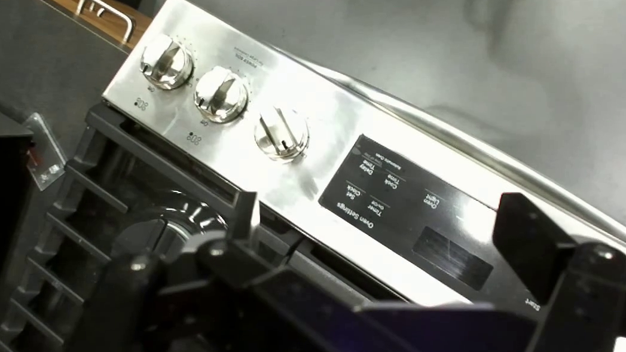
What's the spatial distance between point (33, 193) and point (51, 223)? I need it in centimeters. 15.3
What's the spatial distance between point (397, 232) and point (257, 323)? I need it in centimeters. 32.1
What's the spatial distance between point (585, 49) and point (21, 247)? I need it in centimeters. 133.2
